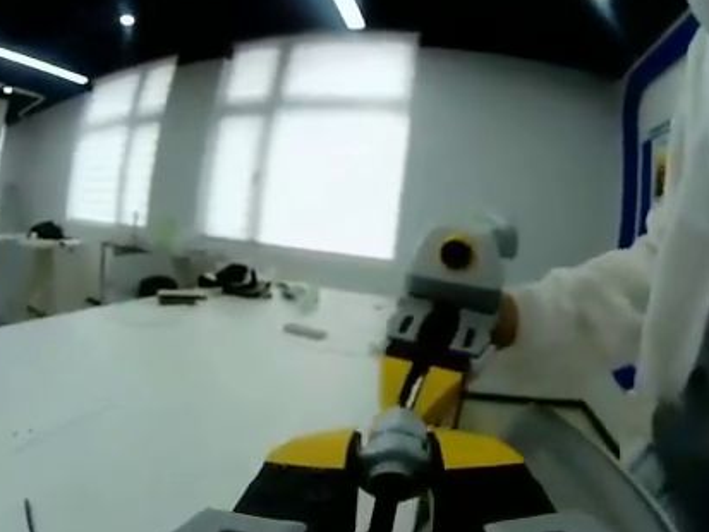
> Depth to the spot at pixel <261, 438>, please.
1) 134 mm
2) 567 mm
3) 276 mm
2
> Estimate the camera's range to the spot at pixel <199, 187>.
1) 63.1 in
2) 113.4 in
2
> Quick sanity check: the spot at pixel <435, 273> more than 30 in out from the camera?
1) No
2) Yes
1
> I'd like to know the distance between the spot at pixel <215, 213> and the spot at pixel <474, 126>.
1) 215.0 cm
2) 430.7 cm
1
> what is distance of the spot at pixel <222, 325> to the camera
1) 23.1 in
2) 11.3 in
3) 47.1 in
3
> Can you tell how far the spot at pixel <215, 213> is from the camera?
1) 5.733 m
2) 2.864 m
2
